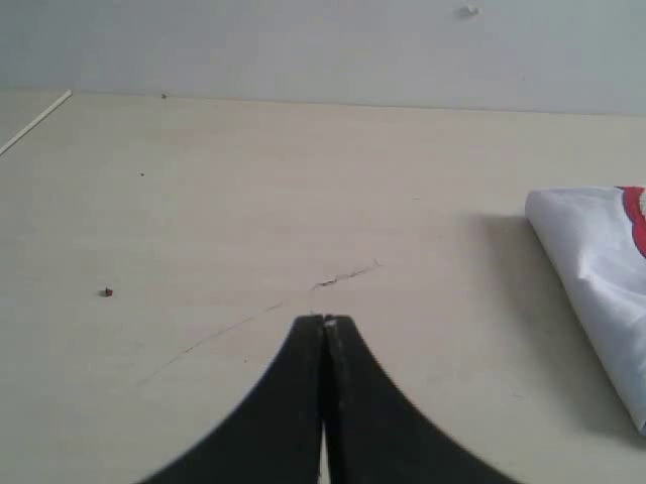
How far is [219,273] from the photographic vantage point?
39.2 cm

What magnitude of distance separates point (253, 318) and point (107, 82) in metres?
0.469

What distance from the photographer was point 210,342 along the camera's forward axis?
33.6 cm

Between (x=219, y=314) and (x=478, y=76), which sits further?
(x=478, y=76)

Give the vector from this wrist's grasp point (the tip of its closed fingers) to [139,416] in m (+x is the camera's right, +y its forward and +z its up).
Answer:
(-0.107, 0.171, -0.083)

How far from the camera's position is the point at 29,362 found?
0.320 m

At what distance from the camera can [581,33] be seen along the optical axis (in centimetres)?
60.4

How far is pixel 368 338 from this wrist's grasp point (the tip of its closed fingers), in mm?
231

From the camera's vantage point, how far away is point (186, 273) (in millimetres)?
391

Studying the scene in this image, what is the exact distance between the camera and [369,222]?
454mm

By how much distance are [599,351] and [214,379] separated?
0.248 meters

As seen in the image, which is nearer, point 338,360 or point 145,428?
point 338,360

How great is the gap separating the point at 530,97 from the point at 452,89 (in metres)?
0.103

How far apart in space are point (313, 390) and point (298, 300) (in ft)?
0.947

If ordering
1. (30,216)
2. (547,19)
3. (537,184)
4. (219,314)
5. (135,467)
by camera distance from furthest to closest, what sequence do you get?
(547,19), (537,184), (30,216), (219,314), (135,467)

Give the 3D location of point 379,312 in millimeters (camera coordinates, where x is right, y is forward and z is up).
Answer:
(42, 363, -68)

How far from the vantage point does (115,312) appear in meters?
0.356

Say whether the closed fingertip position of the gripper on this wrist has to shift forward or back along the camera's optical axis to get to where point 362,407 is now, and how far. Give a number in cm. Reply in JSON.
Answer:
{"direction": "back", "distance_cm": 4.2}

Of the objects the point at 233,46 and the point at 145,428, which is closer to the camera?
the point at 145,428

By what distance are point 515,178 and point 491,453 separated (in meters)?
0.320

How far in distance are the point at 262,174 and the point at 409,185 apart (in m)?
0.152

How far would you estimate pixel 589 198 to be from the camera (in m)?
0.415

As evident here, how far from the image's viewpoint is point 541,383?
316mm

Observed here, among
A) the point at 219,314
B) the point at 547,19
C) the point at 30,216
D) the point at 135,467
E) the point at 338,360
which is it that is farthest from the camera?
the point at 547,19

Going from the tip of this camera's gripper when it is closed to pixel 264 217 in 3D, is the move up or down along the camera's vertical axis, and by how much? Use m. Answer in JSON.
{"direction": "up", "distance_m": 0.034}

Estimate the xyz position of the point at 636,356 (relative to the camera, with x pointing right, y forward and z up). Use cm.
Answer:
(18.7, 29.9, -8.2)

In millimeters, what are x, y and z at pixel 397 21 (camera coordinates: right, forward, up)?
(92, 604, 239)
